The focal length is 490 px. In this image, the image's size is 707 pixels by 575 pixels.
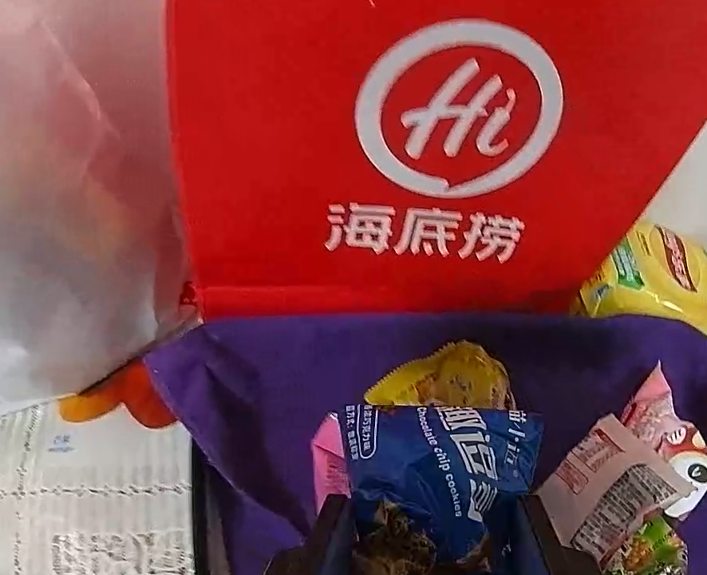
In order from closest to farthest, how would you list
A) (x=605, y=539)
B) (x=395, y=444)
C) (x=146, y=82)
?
(x=395, y=444) < (x=605, y=539) < (x=146, y=82)

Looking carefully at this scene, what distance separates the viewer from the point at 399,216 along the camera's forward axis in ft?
0.740

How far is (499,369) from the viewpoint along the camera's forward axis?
23.7 cm

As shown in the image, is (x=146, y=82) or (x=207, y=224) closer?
(x=207, y=224)

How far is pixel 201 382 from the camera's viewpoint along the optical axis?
0.221 metres

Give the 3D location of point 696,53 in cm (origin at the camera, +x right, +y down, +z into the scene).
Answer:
(13.3, -10.8, 15.1)

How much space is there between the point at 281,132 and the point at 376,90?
0.039 m

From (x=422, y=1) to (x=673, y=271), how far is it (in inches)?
11.99

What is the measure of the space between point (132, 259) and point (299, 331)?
9.6cm

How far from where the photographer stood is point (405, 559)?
0.329ft

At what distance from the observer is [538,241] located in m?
0.241

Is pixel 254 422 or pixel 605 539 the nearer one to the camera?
pixel 605 539

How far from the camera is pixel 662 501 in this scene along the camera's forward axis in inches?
6.44

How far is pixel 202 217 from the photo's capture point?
0.694 ft

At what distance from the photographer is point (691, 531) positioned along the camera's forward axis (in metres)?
0.212

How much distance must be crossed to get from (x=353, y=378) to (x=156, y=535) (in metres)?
0.131

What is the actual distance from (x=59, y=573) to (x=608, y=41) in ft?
1.089

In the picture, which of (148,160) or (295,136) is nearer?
(295,136)

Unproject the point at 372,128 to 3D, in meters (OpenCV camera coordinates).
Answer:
(0.006, -0.063, 0.189)

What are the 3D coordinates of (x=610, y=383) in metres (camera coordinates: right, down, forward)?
(0.166, 0.059, 0.284)

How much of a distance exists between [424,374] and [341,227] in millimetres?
80

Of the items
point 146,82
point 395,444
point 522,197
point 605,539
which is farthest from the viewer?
point 146,82

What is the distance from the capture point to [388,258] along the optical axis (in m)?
0.245
